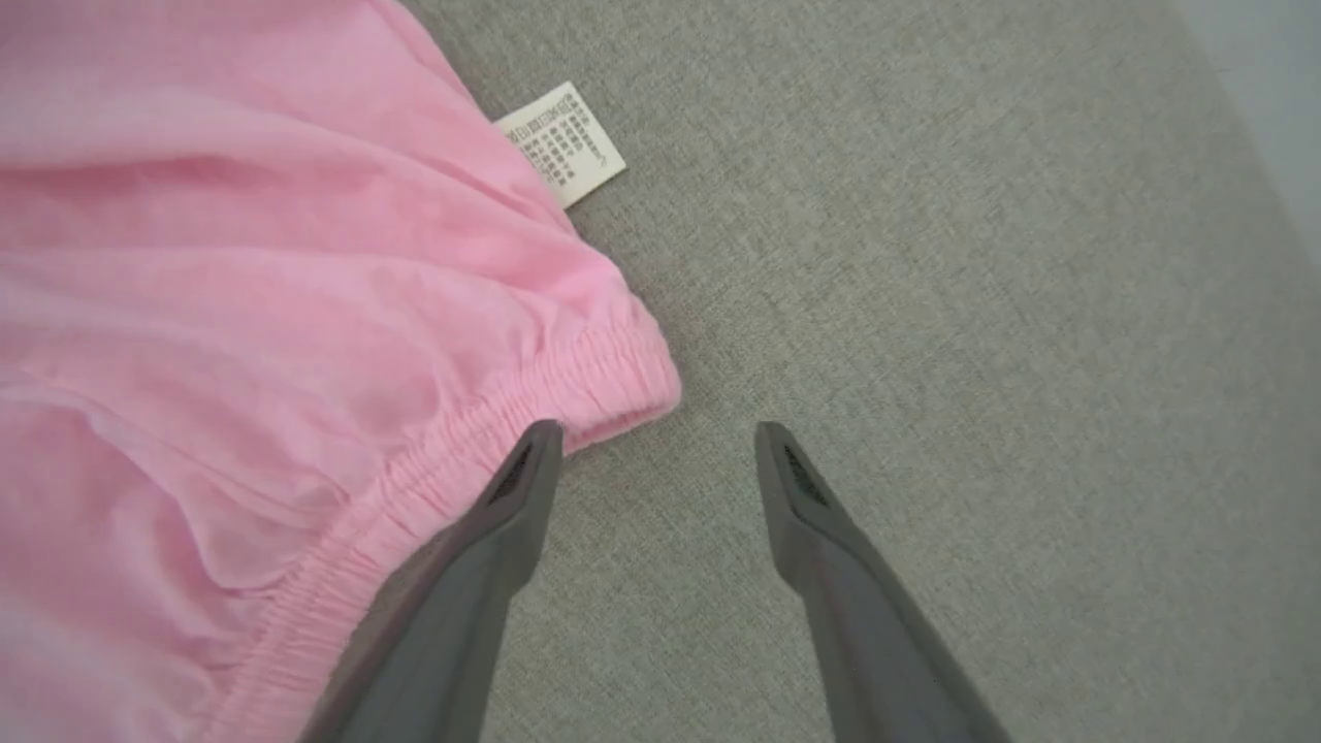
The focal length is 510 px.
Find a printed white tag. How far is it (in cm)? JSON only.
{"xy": [564, 146], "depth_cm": 13.2}
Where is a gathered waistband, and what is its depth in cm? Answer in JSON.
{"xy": [609, 376], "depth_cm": 11.6}
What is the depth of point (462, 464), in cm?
11.7
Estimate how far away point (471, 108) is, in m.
0.12
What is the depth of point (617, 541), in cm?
14.0
